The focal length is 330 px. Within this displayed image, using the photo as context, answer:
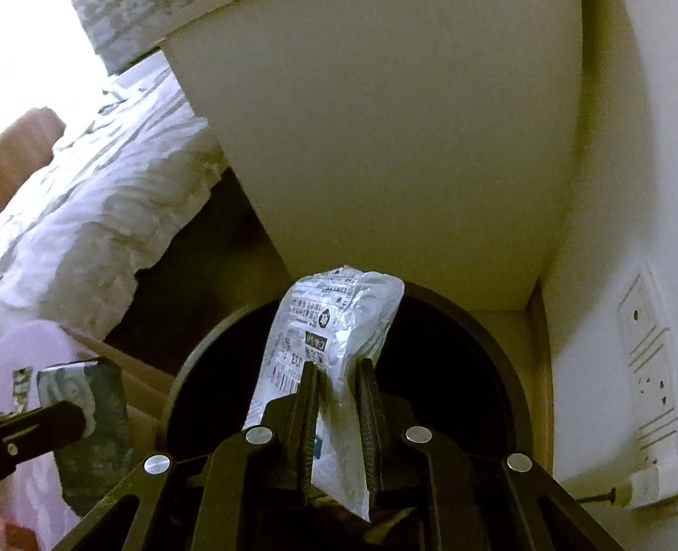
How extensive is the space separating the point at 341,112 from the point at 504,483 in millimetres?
480

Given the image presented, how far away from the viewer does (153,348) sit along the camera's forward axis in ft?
2.146

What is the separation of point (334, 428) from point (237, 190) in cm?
98.1

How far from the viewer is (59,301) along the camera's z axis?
1.464ft

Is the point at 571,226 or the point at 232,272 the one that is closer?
the point at 571,226

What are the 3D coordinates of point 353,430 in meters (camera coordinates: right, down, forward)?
(0.005, 0.055, 0.108)

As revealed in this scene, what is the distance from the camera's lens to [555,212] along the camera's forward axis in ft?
1.663

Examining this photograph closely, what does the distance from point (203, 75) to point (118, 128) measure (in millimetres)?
1537

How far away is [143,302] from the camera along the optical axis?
63.2cm

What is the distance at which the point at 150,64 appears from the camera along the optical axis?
4.820ft

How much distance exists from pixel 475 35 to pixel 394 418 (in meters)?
0.441

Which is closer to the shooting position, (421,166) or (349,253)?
(421,166)

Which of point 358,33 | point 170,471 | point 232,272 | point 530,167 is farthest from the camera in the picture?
point 232,272

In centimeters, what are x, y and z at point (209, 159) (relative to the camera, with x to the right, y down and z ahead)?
(-35.6, -32.4, 82.0)

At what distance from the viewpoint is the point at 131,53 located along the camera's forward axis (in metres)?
1.395

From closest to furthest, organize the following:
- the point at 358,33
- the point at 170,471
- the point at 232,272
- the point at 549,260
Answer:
the point at 170,471, the point at 358,33, the point at 549,260, the point at 232,272

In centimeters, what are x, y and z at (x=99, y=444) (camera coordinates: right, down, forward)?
(-17.3, 11.9, 16.7)

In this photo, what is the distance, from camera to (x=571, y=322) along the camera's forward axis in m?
0.491

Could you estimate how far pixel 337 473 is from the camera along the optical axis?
0.357 ft

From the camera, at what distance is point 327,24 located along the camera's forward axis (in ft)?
1.079

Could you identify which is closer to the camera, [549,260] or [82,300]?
[82,300]

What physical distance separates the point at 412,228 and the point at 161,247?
0.547 metres

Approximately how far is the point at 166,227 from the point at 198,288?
8.04 inches
